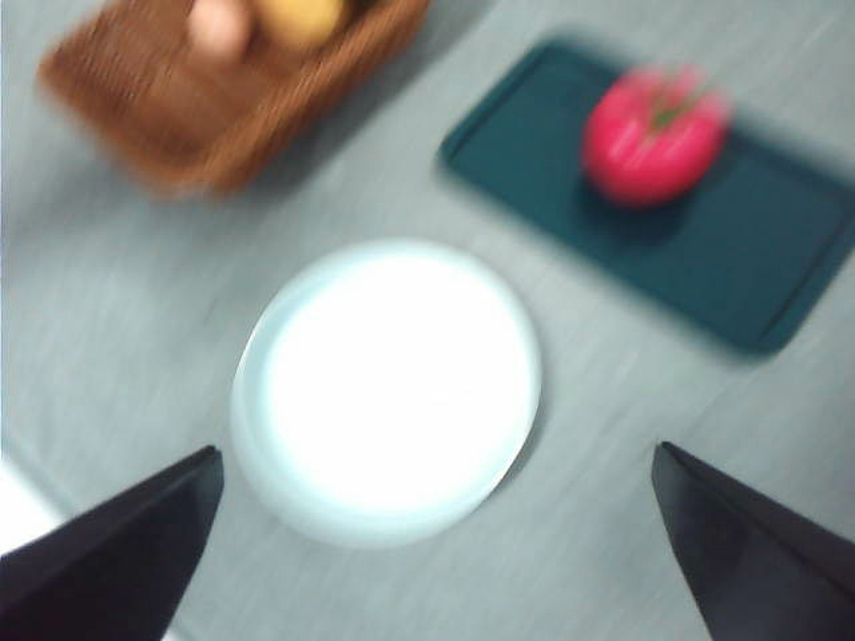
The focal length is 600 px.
From the end effector fingertips to the plate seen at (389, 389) it is 26.0 cm.
The tray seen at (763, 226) lies roughly 35.4 cm from the fingertips.
To be in line with the tomato, the fingertips should slide 12.8 cm to the right.
